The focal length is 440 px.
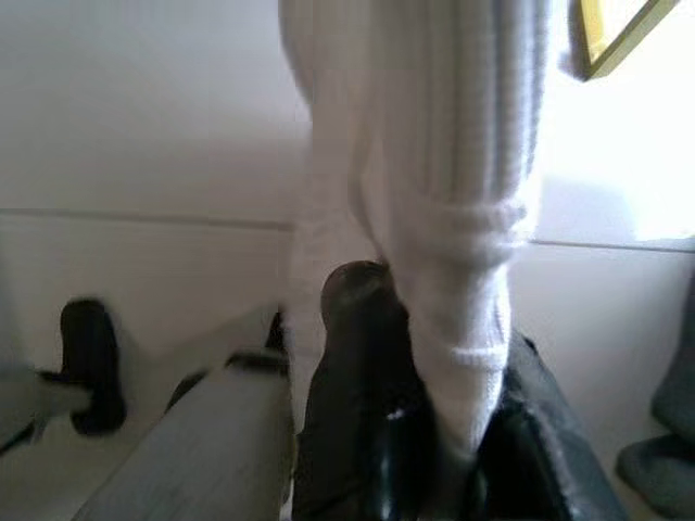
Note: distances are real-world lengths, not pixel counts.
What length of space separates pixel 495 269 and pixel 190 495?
0.478ft

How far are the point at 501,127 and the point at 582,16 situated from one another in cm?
67.8

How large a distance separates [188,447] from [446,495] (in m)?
0.145

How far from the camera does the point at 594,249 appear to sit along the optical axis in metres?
0.648

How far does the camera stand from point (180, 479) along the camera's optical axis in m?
0.158

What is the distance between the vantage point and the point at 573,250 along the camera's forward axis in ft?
2.118

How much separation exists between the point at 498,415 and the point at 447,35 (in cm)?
5.0

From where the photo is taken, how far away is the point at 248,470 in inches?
6.68

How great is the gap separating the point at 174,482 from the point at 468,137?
0.158 metres

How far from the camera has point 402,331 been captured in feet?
0.205

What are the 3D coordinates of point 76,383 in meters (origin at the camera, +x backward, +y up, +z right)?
(-0.572, -0.170, -0.358)

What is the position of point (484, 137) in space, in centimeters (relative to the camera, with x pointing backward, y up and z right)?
(-6.2, 1.7, 1.9)

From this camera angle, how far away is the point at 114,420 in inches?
23.70

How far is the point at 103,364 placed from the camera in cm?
58.9

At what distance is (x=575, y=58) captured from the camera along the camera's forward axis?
0.601 metres

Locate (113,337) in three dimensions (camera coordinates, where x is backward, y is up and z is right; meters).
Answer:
(-0.616, -0.116, -0.332)

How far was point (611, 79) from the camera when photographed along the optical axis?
0.604 metres
